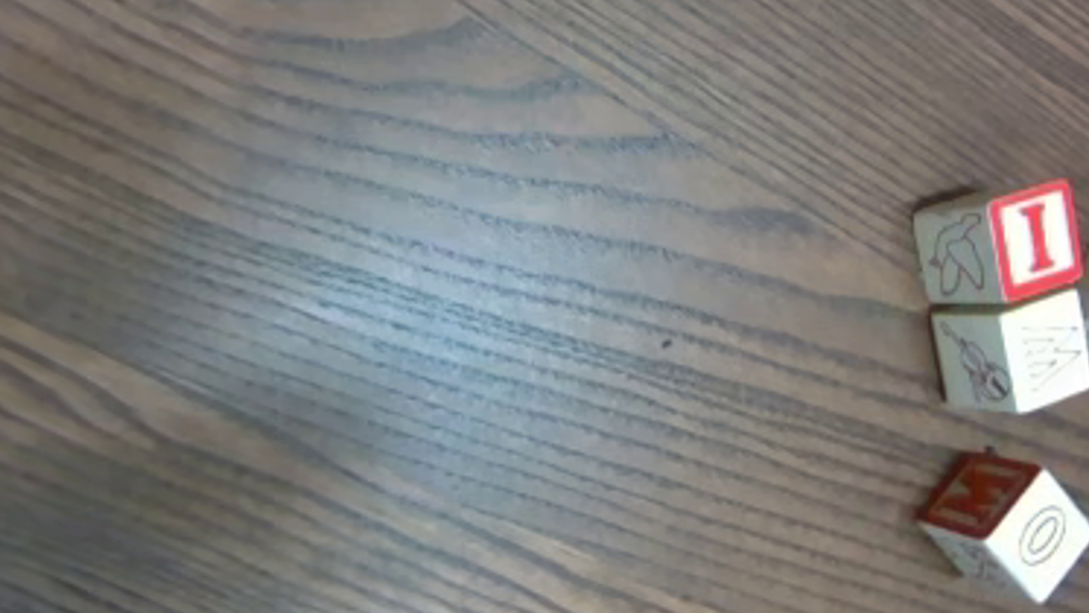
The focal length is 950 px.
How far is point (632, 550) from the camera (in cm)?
27.7
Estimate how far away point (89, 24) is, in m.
0.23
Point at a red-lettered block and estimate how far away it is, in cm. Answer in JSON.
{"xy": [1008, 526], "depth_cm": 27.5}
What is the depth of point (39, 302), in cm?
22.9
